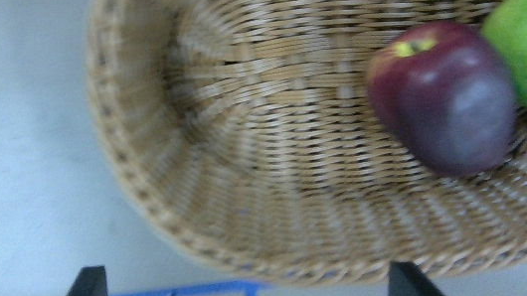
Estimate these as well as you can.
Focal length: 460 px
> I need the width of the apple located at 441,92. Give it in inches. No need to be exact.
about 3 inches
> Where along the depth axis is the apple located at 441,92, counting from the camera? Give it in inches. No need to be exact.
about 9 inches
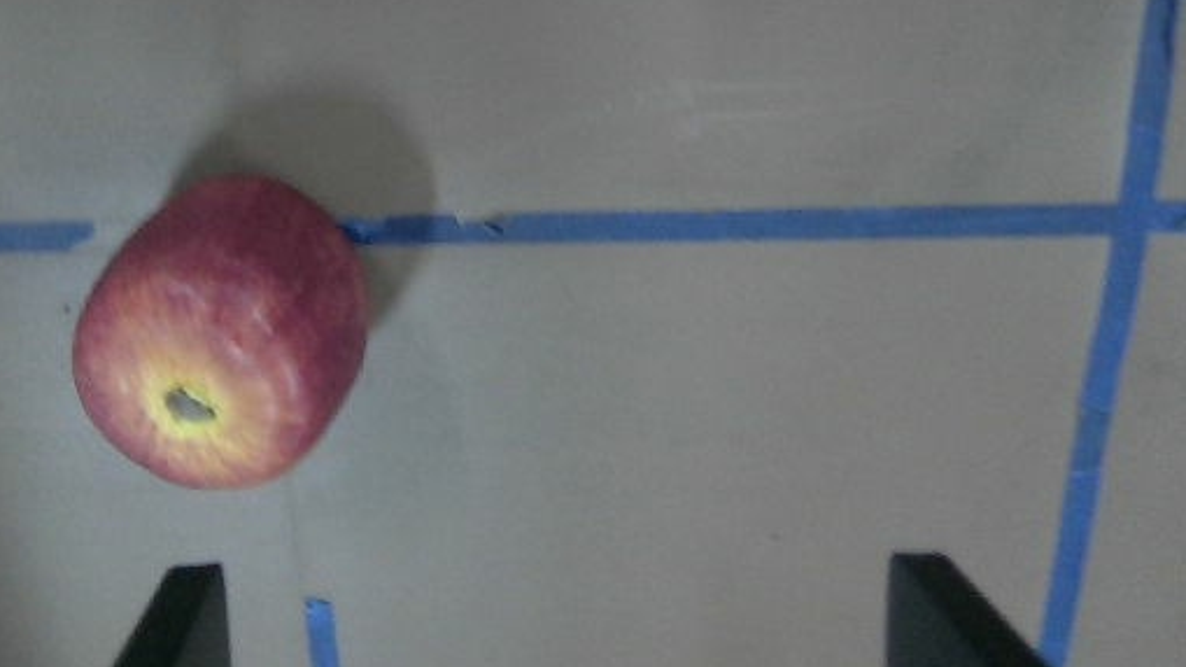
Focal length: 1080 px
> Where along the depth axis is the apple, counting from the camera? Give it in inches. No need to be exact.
about 10 inches
